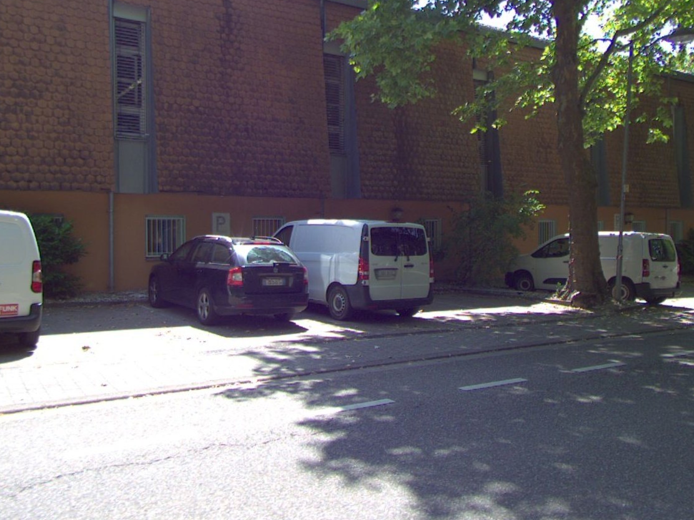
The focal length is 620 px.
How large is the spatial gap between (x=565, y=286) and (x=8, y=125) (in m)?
12.9

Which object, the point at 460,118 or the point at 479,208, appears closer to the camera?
the point at 479,208

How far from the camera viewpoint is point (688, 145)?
88.2 ft

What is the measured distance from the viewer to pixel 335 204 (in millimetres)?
17129

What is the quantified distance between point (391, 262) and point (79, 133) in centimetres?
690

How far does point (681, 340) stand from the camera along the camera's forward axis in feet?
33.5

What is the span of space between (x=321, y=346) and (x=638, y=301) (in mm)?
9276

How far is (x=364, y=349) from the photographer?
8.48 meters

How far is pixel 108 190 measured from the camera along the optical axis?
12.6 m

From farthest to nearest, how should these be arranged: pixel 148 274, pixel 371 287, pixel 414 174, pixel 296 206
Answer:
pixel 414 174
pixel 296 206
pixel 148 274
pixel 371 287

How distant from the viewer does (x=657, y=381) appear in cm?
710

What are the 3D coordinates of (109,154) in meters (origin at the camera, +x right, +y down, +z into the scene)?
(-5.06, -2.15, 12.62)

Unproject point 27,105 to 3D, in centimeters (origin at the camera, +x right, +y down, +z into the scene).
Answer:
(-639, -297, 1164)

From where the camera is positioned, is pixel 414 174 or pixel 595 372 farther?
pixel 414 174

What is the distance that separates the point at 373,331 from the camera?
10129mm

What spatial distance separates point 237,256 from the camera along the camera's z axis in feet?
33.1

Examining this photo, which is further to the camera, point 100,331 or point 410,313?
point 410,313

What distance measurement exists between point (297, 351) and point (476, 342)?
9.28 ft

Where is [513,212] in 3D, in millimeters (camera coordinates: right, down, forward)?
(4438, -1239, 17004)

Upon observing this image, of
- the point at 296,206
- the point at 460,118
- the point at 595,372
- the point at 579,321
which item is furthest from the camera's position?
the point at 460,118

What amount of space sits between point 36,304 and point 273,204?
8.73 metres

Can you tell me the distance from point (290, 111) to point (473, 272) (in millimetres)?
6864

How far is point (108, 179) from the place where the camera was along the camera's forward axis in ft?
41.1
